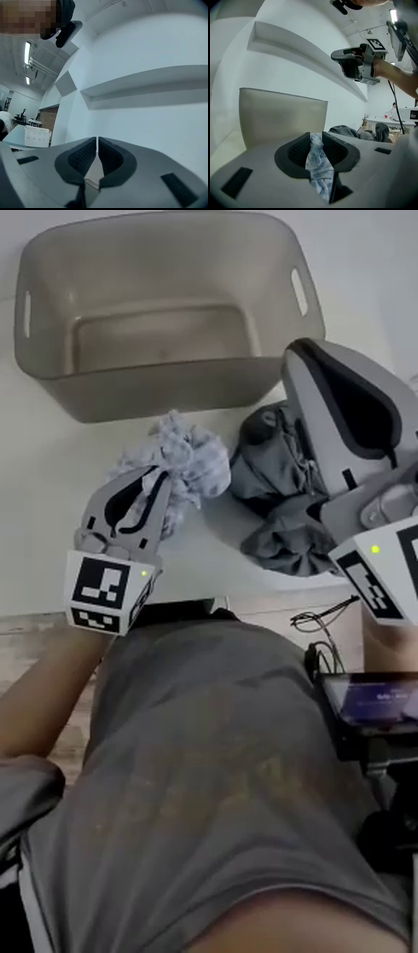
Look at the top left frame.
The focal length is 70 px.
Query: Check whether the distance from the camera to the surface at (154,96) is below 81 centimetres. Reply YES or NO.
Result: YES
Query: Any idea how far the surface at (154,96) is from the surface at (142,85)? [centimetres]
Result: 10.8
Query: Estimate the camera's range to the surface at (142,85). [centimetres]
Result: 42.4
